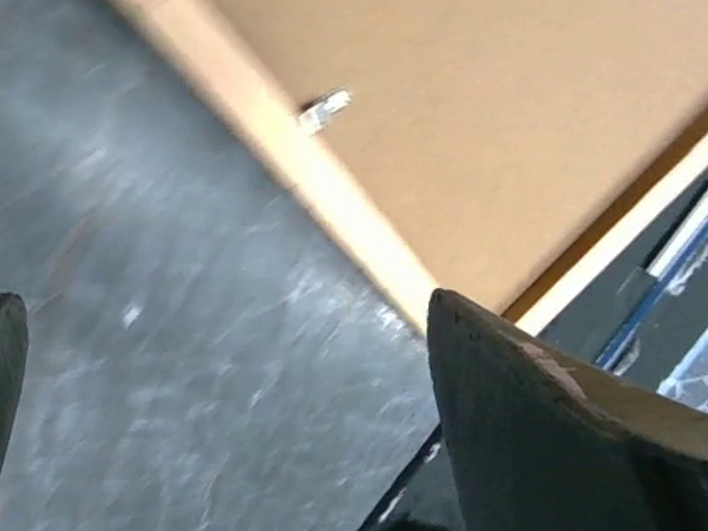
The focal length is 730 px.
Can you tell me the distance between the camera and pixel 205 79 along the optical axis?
0.19 metres

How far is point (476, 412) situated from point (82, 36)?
134 mm

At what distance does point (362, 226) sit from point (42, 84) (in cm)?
11.2

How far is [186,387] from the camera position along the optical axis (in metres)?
0.25

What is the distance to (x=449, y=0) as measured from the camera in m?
0.22

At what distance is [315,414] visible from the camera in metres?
0.29

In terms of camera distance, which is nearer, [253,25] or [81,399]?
[253,25]

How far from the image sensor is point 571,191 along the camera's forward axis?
28.9 cm

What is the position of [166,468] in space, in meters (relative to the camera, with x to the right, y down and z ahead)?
(-0.069, 0.075, 0.264)

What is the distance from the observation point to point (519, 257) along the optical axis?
0.29m

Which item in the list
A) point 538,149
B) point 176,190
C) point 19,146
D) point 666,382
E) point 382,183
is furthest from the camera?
point 666,382

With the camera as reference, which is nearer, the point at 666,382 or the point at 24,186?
the point at 24,186

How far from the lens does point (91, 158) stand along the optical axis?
19.4cm

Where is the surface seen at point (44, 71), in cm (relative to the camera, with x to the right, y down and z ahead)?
(-8.1, -5.1, 17.7)

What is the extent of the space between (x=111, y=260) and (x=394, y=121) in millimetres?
98

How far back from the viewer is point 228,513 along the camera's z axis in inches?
11.51

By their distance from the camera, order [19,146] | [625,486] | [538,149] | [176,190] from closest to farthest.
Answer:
[625,486]
[19,146]
[176,190]
[538,149]

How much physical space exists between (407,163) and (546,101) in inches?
2.25

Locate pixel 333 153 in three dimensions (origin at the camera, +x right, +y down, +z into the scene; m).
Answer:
(-0.007, -0.035, 0.225)

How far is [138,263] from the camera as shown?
21.9 centimetres

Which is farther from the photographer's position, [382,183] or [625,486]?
[382,183]

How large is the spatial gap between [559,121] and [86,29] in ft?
0.55

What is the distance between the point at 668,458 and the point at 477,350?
5.0 cm
